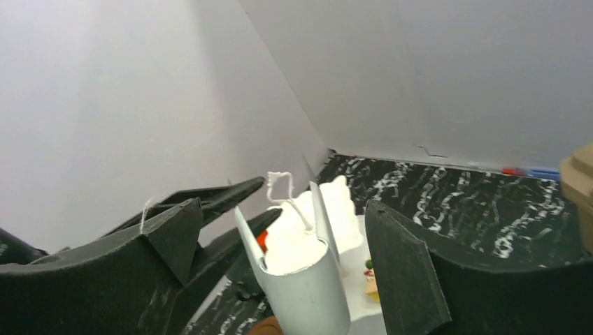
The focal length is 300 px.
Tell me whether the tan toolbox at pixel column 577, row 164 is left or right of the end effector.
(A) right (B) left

(A)

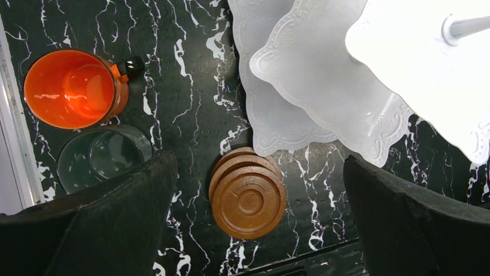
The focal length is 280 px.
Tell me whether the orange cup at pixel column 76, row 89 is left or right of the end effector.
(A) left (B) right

(A)

